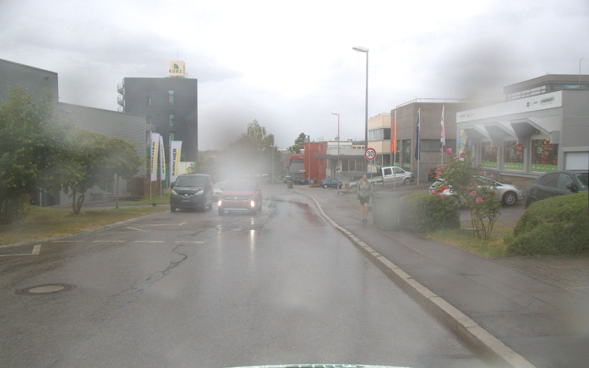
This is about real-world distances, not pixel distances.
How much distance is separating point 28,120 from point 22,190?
193 cm

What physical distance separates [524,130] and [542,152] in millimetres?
1873

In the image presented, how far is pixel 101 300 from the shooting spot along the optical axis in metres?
6.32

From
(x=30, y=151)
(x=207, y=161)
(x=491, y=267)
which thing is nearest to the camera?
(x=491, y=267)

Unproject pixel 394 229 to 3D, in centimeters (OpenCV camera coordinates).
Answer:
(274, 134, 1436)

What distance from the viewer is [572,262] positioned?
8233mm

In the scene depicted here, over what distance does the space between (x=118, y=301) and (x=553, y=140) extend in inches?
984

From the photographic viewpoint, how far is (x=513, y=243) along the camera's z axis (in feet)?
30.2

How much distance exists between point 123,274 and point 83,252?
10.0ft

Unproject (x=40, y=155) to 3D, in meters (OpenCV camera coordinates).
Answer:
(-7.11, -0.66, 13.57)

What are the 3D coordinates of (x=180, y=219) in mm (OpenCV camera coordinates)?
(-4504, 1401, 18762)

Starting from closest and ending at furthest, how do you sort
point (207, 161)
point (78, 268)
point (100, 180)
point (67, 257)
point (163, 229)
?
point (78, 268) < point (67, 257) < point (163, 229) < point (100, 180) < point (207, 161)

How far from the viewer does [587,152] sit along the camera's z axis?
23729mm

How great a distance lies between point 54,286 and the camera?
729 centimetres

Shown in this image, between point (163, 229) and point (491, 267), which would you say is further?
point (163, 229)

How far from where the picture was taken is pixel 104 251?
34.7ft

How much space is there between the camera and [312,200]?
36.6m

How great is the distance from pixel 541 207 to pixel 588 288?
14.0 ft

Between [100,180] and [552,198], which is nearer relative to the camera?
[552,198]

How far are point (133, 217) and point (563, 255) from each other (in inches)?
627

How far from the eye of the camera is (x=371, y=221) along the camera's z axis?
59.0 feet

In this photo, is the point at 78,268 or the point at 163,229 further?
the point at 163,229

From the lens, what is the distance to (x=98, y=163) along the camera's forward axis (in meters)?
19.2
